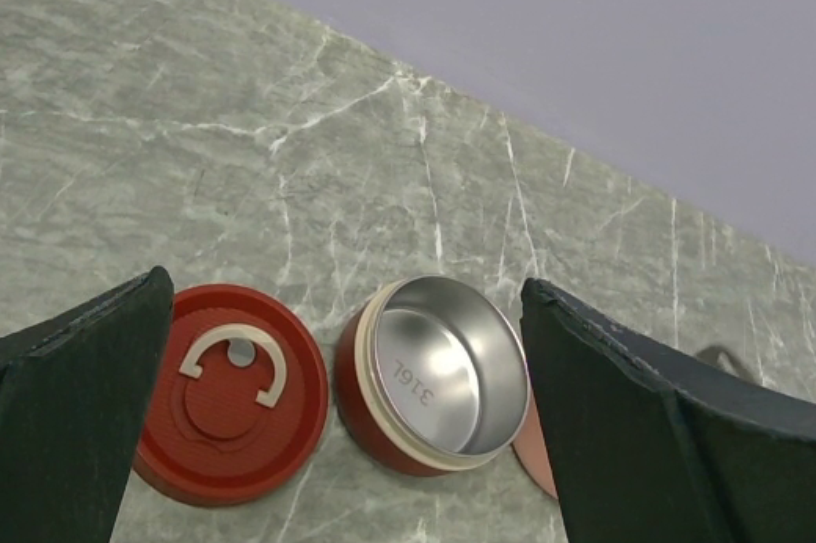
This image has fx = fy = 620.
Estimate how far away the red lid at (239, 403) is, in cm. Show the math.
Real size ≈ 11.5 cm
Edge pixels: (214, 507), (266, 295)
Size in pixels = √((266 − 214)² + (507 − 295)²) = 218 px
Distance = focal length × real size ÷ size in pixels = 620 × 11.5 ÷ 218 = 32.7 cm
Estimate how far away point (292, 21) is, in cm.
52.6
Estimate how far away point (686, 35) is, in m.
0.539
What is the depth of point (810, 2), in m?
0.505
